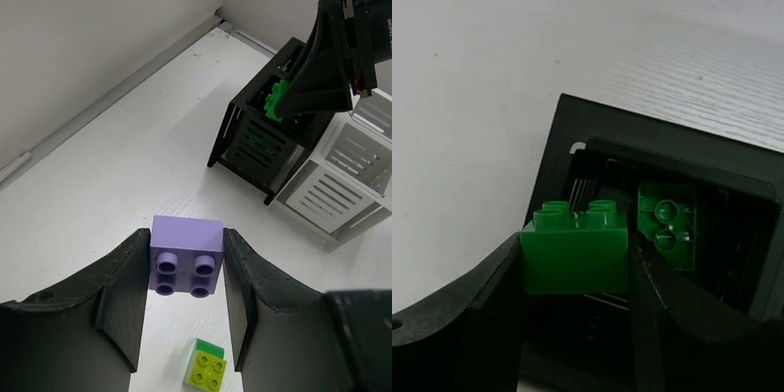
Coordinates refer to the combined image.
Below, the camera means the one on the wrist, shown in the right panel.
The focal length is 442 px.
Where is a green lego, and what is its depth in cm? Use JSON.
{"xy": [574, 238], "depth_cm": 12.8}
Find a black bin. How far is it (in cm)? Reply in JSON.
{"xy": [682, 153], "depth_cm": 15.6}
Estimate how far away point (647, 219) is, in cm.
24.4
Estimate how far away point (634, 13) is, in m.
0.285
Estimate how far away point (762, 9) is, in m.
0.274
